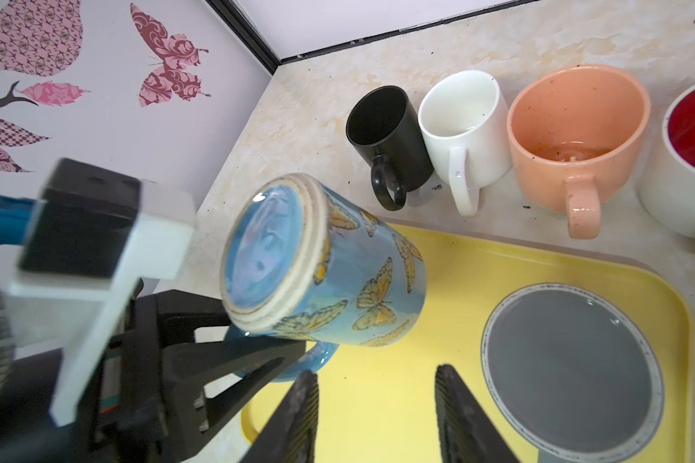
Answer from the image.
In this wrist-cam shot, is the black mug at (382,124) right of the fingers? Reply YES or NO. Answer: YES
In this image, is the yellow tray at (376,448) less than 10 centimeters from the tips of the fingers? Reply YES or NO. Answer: NO
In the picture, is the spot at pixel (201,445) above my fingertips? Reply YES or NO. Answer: NO
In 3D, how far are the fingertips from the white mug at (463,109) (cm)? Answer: 30.1 centimeters
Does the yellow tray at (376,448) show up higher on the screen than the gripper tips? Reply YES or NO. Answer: NO
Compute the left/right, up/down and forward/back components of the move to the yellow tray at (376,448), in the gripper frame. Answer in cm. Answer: right: 0.4 centimeters, down: 21.8 centimeters, forward: 9.0 centimeters
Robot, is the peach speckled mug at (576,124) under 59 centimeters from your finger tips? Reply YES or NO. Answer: YES
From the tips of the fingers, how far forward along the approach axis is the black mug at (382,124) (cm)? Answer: 32.0 centimeters
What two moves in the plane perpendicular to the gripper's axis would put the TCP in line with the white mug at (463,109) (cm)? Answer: right: 10.4 centimeters, up: 3.9 centimeters
